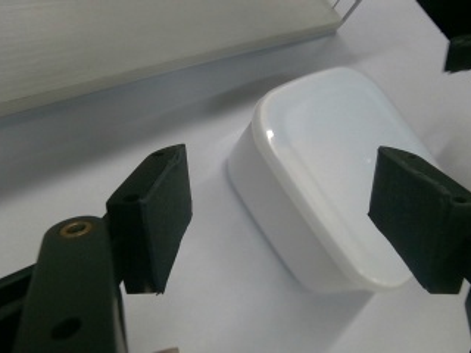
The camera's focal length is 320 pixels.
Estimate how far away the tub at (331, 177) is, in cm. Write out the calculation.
Real size ≈ 12.1 cm
Edges: (271, 92), (408, 280)
Size in pixels = √((408 − 271)² + (280 − 92)²) = 233 px
Depth = focal length × real size / size in pixels = 320 × 12.1 / 233 = 16.6 cm
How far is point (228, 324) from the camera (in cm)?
17.8
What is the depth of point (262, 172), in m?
0.179
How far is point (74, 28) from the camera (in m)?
0.209
